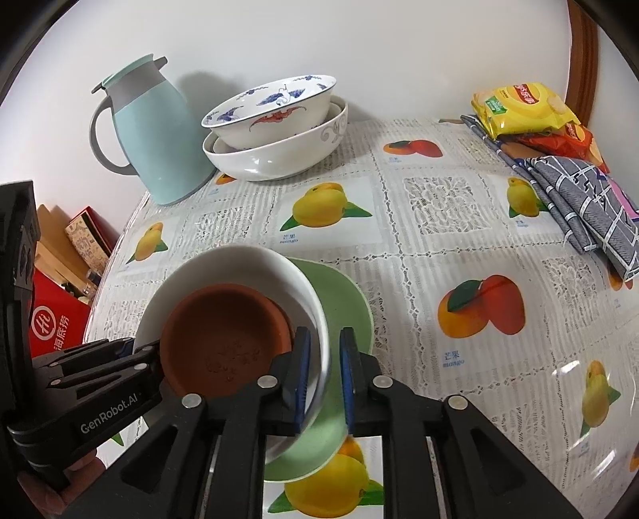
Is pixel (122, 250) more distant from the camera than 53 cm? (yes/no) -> No.
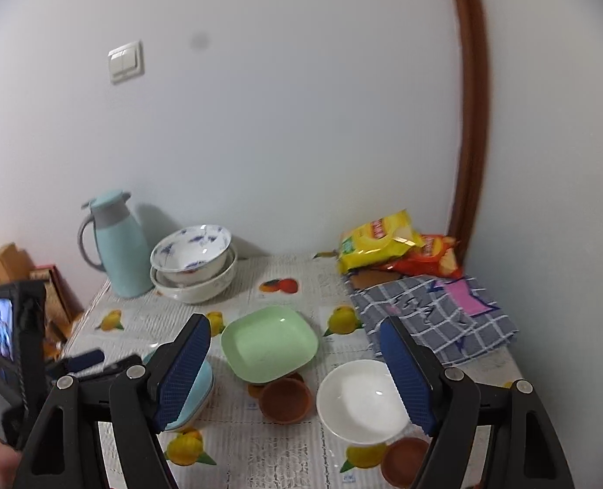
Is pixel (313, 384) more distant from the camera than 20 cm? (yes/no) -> Yes.
